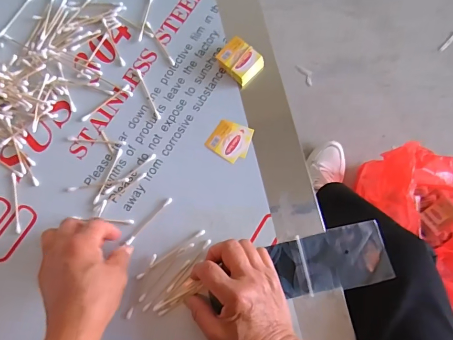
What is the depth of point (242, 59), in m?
0.446
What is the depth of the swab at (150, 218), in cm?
41.9
